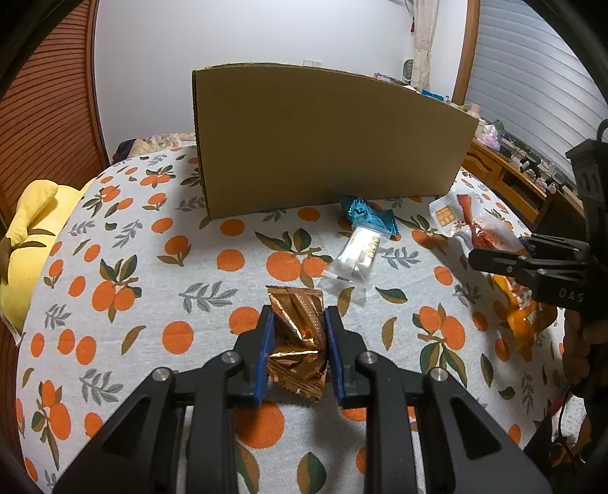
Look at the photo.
(1) How far is the surface at column 131, row 123 from me, looking through this camera? A rough figure will do.
Solution: 133 cm
(2) Tell me whether the surface at column 362, row 369 is closer to the camera than the surface at column 144, row 190. (Y/N)
Solution: Y
(3) how far apart the surface at column 248, row 292 and the surface at column 211, row 198
A rough figure will do.
Solution: 8 cm
(4) depth of the surface at column 248, row 292
A rough figure will do.
Solution: 14 cm
(5) Depth reading at the surface at column 369, row 373? A rough figure will do.
Solution: 7 cm
